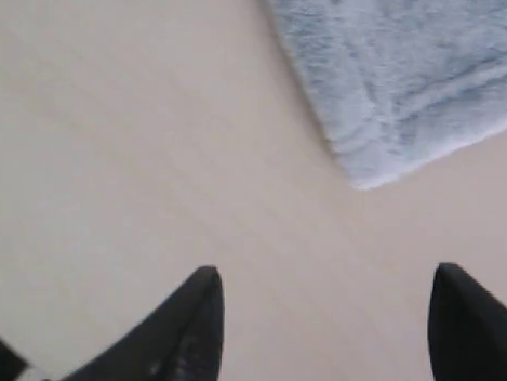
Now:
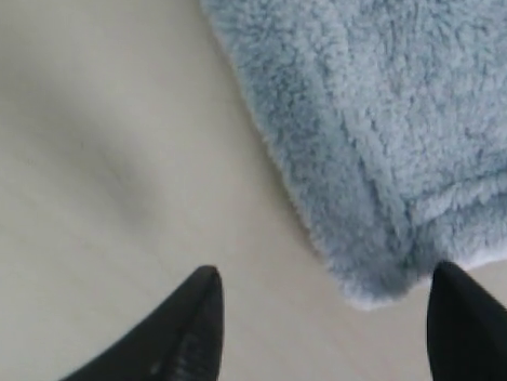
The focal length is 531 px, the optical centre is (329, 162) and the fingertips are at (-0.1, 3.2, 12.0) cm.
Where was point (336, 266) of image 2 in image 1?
[342, 155]
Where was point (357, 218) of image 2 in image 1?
[357, 112]
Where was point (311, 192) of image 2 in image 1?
[324, 91]
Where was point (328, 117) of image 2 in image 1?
[336, 35]
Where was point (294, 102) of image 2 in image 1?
[312, 24]
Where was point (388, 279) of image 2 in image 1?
[382, 163]
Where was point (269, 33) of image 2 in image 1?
out of view
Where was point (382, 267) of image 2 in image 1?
[376, 154]
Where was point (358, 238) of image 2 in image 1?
[358, 129]
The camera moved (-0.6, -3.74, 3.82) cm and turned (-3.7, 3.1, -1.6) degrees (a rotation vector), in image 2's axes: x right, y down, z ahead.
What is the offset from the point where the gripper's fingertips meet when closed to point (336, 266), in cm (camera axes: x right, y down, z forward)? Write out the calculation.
Match in image 1: (342, 155)
Lens distortion: small
Corrected for the turn = (342, 155) rotated by (3.7, -3.1, 1.6) degrees = (314, 121)
Parallax in y = 121 - 266 = -145 px
Pixels from centre = 121 - 162 = -41 px
Depth = (focal length · move down - pixels from centre · move ahead) / parallax = (531 · (-3.74) - (-41) · 3.82) / (-145) = (-1985.94 - (-156.62)) / (-145) = -1829.32 / (-145) = 12.6 cm
Right of the camera = (x - centre x) · depth / focal length = (336 - 329) · 12.6 / 531 = 0.2 cm
Down from the camera = (y - centre y) · depth / focal length = (266 - 162) · 12.6 / 531 = 2.5 cm
Offset = (right, down, depth) - fingertips = (0.2, 2.5, 12.6) - (-0.1, 3.2, 12.0) = (0.3, -0.7, 0.6) cm
Is that point where the fingertips would close? maybe
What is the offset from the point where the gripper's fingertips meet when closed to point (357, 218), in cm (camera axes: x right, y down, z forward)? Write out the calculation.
Match in image 1: (357, 112)
Lens distortion: small
Corrected for the turn = (357, 112) rotated by (3.7, -3.1, 1.6) degrees = (330, 78)
Parallax in y = 78 - 218 = -140 px
Pixels from centre = 78 - 162 = -84 px
Depth = (focal length · move down - pixels from centre · move ahead) / parallax = (531 · (-3.74) - (-84) · 3.82) / (-140) = (-1985.94 - (-320.88)) / (-140) = -1665.06 / (-140) = 11.9 cm
Right of the camera = (x - centre x) · depth / focal length = (357 - 329) · 11.9 / 531 = 0.6 cm
Down from the camera = (y - centre y) · depth / focal length = (218 - 162) · 11.9 / 531 = 1.3 cm
Offset = (right, down, depth) - fingertips = (0.6, 1.3, 11.9) - (-0.1, 3.2, 12.0) = (0.7, -1.9, -0.1) cm
Is that point where the fingertips would close? no
